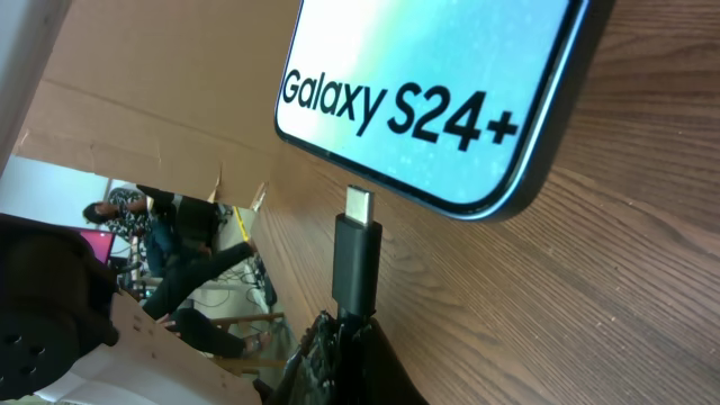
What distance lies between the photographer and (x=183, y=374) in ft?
0.930

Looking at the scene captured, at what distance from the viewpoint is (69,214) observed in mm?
3311

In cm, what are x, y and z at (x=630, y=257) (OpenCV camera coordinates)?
(20.4, 4.2, 27.0)

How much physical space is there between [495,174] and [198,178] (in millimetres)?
835

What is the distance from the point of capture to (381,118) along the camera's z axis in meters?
0.069

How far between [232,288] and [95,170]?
2599mm

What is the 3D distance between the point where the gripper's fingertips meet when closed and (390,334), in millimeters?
377

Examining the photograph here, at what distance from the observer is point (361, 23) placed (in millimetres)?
77

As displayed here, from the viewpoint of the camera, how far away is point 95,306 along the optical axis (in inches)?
9.09

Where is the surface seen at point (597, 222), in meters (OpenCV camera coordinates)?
(0.194, 0.017, 0.292)

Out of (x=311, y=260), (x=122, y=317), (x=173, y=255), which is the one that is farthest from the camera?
(x=173, y=255)

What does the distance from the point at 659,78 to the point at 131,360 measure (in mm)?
440

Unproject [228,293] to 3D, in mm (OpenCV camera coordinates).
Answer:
(-1109, 802, 3159)

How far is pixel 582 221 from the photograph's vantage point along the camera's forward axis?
0.302m

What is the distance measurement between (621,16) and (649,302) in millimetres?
239

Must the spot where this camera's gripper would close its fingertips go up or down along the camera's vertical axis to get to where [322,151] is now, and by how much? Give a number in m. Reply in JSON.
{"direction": "up", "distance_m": 0.046}

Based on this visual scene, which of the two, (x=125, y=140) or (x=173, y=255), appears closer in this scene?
(x=125, y=140)

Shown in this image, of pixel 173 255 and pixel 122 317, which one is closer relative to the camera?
pixel 122 317

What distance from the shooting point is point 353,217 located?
8.5 centimetres

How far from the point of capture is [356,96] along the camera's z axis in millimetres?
75

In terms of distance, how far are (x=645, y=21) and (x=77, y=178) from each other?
411.0 centimetres

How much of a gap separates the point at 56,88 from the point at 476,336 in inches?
29.56

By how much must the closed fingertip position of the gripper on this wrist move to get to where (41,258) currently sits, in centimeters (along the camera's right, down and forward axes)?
(-19.1, 0.0, 12.4)

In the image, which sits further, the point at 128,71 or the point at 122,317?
the point at 128,71

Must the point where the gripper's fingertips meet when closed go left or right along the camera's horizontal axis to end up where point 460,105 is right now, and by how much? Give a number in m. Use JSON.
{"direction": "right", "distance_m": 0.016}

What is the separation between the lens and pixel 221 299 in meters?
3.249

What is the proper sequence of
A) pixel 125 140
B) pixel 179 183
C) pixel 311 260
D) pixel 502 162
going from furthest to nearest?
1. pixel 179 183
2. pixel 125 140
3. pixel 311 260
4. pixel 502 162
